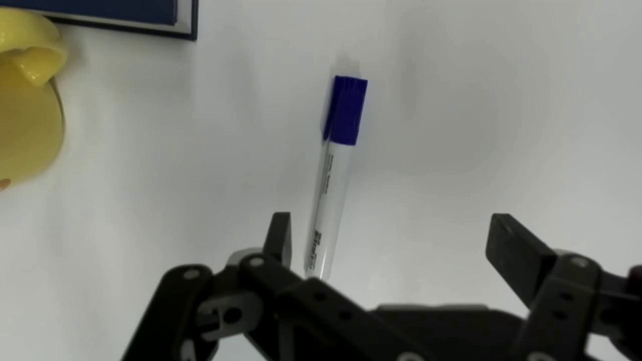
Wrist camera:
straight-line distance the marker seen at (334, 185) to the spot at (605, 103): 7 inches.
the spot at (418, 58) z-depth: 8 inches.
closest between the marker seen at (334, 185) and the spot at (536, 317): The spot at (536, 317).
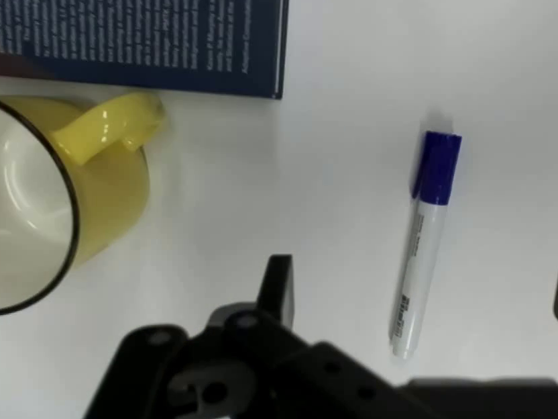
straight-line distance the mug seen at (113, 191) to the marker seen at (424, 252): 6 inches.
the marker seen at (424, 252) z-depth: 10 inches.
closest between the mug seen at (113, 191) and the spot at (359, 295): The mug seen at (113, 191).
